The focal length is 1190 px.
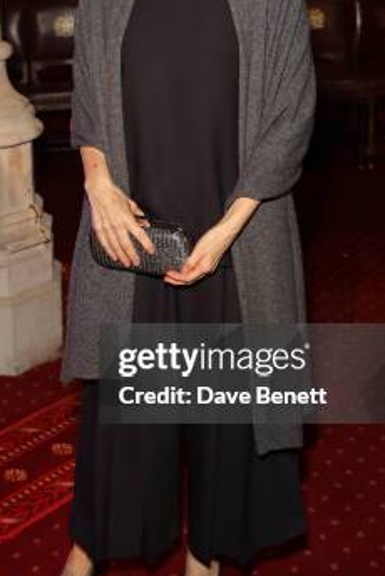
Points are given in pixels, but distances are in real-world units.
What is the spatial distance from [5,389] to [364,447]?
139 cm

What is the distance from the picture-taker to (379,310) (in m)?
5.41

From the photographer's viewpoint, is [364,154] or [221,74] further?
[364,154]

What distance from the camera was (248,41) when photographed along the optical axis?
8.45ft

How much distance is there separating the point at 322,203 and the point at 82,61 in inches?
175

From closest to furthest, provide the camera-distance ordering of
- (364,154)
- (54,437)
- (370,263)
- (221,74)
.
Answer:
(221,74), (54,437), (370,263), (364,154)

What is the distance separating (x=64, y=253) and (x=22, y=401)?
1700mm

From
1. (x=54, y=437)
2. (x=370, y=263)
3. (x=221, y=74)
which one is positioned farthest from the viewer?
(x=370, y=263)

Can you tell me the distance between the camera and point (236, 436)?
297 cm

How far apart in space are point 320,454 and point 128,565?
0.95 m

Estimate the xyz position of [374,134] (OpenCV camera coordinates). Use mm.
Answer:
(1218, -1026, 7917)

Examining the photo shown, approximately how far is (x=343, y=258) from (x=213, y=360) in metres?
3.28

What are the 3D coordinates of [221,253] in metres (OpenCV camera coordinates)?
(0.07, -0.08, 2.69)

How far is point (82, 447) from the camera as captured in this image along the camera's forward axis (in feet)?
9.98

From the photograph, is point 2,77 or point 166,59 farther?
point 2,77

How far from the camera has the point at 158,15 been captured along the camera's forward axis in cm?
261

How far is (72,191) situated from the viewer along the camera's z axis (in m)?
7.23

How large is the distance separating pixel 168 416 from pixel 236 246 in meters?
0.49

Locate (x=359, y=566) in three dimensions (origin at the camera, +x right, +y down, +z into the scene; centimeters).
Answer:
(48, 80, 349)

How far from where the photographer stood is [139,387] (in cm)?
295

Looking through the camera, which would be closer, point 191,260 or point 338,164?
point 191,260

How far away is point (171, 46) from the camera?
8.56 feet

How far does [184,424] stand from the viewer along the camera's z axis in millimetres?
3009
